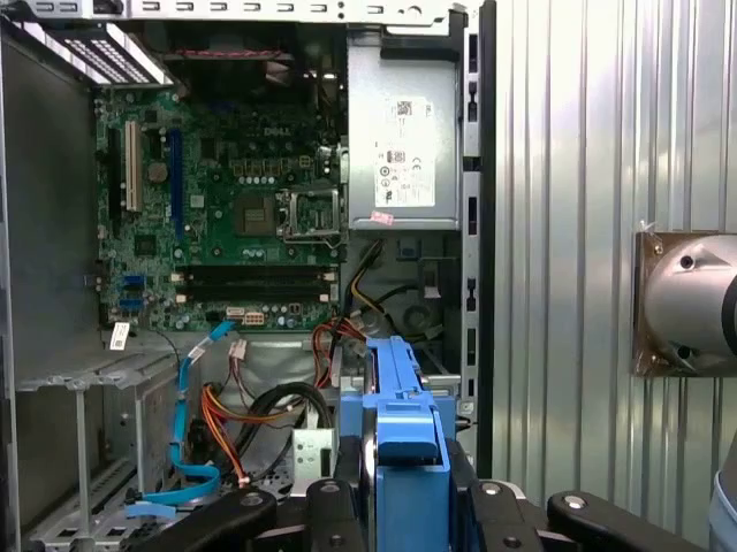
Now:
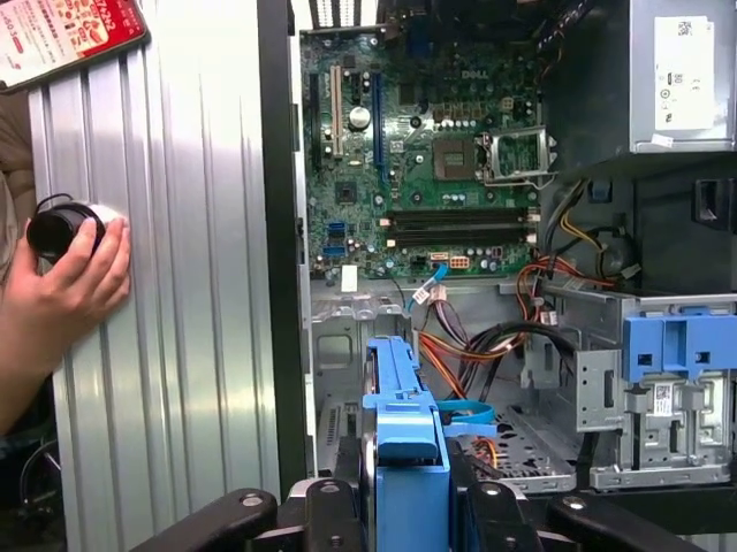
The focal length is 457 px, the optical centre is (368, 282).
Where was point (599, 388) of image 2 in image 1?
[315, 466]
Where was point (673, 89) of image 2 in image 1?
[392, 166]
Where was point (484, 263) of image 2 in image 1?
[281, 320]
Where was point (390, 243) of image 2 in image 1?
[180, 298]
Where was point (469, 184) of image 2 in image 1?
[269, 240]
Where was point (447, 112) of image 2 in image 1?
[248, 168]
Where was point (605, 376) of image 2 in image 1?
[321, 454]
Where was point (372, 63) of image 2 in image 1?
[174, 118]
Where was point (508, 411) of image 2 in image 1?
hidden
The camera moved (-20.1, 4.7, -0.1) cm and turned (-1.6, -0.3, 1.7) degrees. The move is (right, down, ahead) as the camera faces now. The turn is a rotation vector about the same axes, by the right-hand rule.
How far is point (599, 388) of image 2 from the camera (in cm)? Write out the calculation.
Match in image 1: (315, 466)
Lens distortion: small
With the camera's turn undone = (315, 466) rotated by (1.6, 0.3, -1.7) degrees = (323, 453)
Parallax in x = 323 - 599 = -276 px
Pixels from centre = 323 - 368 = -45 px
Depth = (focal length * move right - pixels from centre * move ahead) / parallax = (457 * (-20.1) - (-45) * (-0.1)) / (-276) = (-9185.7 - 4.5) / (-276) = -9190.2 / (-276) = 33.3 cm
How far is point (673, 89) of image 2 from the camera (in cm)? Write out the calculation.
Match in image 1: (392, 166)
Lens distortion: small
With the camera's turn undone = (392, 166) rotated by (1.6, 0.3, -1.7) degrees = (391, 152)
Parallax in x = 391 - 673 = -282 px
Pixels from centre = 391 - 368 = 23 px
Depth = (focal length * move right - pixels from centre * move ahead) / parallax = (457 * (-20.1) - 23 * (-0.1)) / (-282) = (-9185.7 - (-2.3)) / (-282) = -9183.4 / (-282) = 32.6 cm
